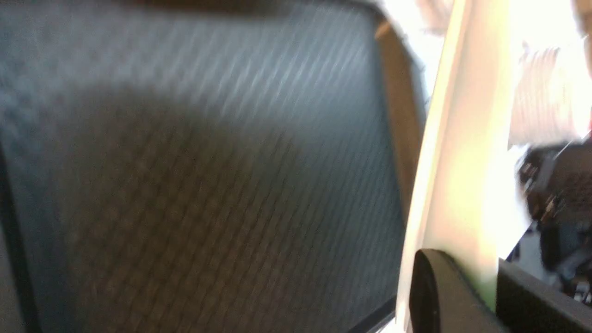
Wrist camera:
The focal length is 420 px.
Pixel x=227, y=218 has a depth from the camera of 28.7 cm.
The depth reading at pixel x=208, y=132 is 28.3 cm.
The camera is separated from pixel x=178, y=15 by 25.6 cm.
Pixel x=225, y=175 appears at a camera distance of 28.9 cm.
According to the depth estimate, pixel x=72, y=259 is 21.5 cm from the camera.
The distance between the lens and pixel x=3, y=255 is 18.9 cm.
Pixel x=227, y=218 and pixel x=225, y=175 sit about 2.9 cm from each other.
